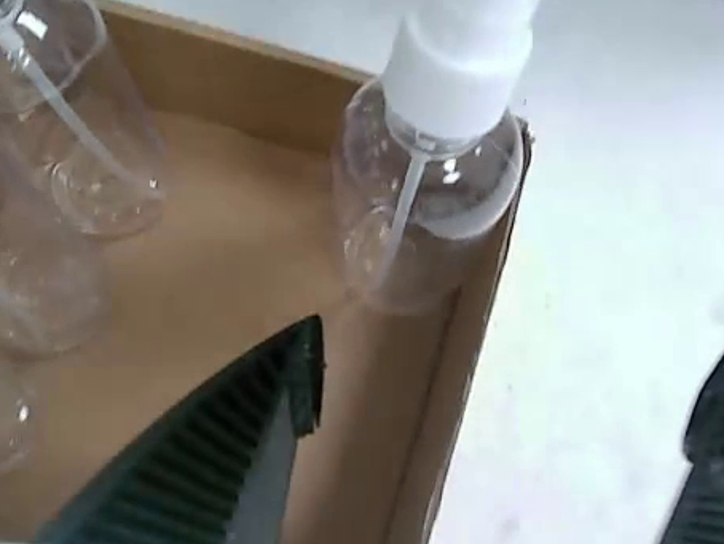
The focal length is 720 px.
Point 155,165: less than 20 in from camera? yes
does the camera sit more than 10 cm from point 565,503 yes
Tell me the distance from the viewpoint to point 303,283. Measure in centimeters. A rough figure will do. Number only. 24
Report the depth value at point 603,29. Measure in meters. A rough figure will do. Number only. 0.28
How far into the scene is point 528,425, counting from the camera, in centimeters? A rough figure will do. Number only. 23
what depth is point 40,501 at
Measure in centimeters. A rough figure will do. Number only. 22
